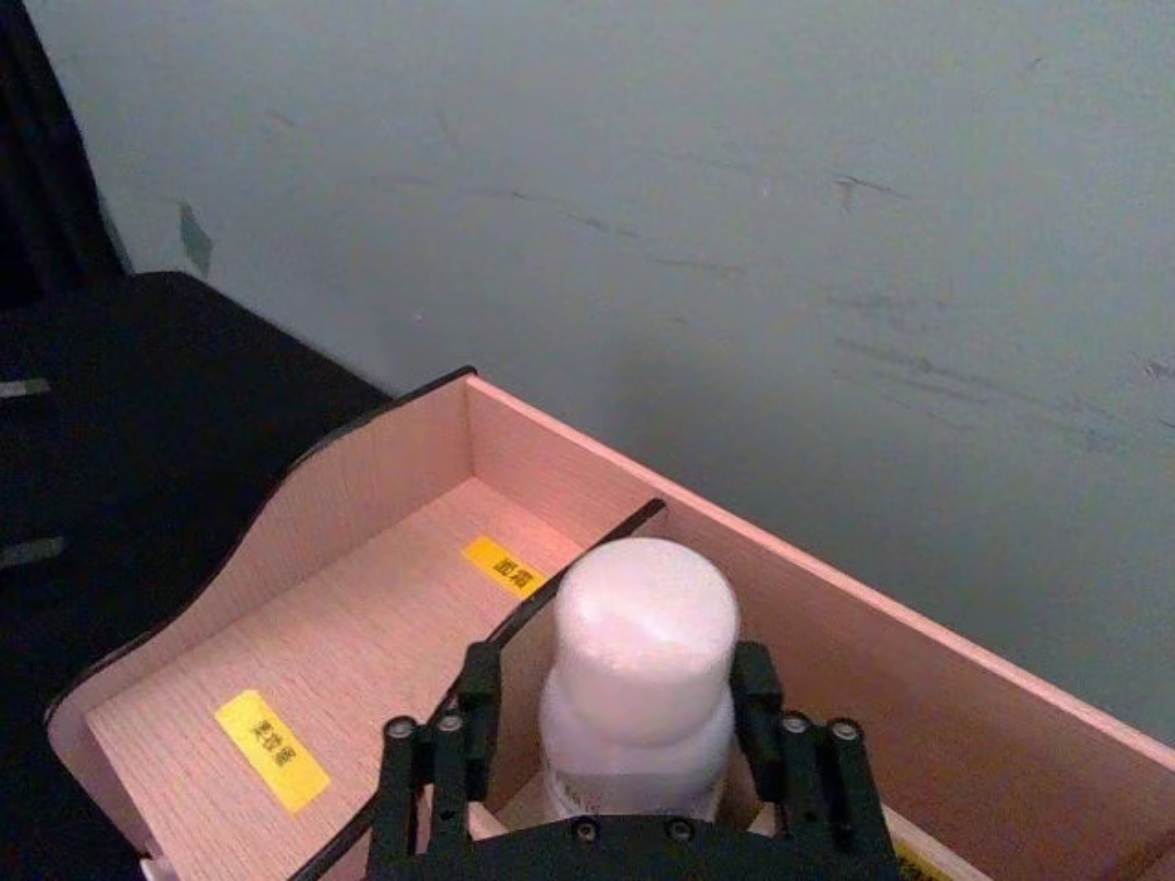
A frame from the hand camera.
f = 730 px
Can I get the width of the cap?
0.036 m
